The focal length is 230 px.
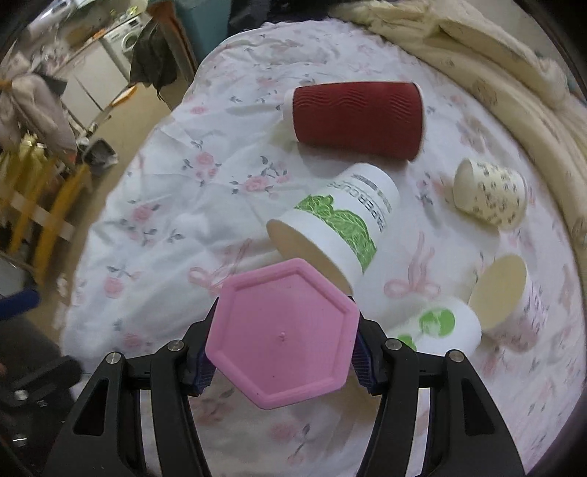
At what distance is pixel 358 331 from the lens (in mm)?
86

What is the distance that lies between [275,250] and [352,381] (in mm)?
120

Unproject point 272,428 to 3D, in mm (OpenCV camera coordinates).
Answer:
(-9, 138, 128)

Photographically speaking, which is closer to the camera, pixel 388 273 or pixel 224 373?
pixel 224 373

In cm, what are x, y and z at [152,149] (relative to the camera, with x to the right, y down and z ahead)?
(-15.3, -11.0, 21.3)

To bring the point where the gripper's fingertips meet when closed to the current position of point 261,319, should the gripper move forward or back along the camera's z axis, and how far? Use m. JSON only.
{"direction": "back", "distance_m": 0.057}

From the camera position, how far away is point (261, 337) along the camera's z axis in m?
0.070

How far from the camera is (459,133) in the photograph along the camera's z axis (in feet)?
0.698

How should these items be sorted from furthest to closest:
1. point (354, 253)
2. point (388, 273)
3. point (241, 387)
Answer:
point (388, 273) > point (354, 253) > point (241, 387)

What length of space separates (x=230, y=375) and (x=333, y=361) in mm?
34

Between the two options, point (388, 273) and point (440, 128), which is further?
point (440, 128)

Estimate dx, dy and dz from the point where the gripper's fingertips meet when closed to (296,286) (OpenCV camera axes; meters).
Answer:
(0.003, -0.022, -0.053)

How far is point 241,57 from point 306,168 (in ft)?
1.054

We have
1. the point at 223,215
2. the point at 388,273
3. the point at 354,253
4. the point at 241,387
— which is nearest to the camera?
the point at 241,387

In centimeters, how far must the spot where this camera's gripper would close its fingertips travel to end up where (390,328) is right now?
8.6

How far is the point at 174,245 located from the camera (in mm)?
192

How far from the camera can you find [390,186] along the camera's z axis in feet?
0.455

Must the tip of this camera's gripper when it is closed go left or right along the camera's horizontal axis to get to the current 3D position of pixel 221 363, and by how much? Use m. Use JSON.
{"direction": "left", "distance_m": 0.022}

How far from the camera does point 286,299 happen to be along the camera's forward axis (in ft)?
0.245

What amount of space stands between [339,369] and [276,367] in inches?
0.82

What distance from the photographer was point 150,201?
198 mm

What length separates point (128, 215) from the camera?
189 mm

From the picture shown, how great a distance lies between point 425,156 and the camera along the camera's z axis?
20.2 centimetres

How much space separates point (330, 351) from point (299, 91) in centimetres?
20.9

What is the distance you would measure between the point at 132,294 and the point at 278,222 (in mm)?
155

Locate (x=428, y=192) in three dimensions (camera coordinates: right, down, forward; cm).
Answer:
(14.2, -5.0, 18.5)

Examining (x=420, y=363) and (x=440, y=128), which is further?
(x=440, y=128)
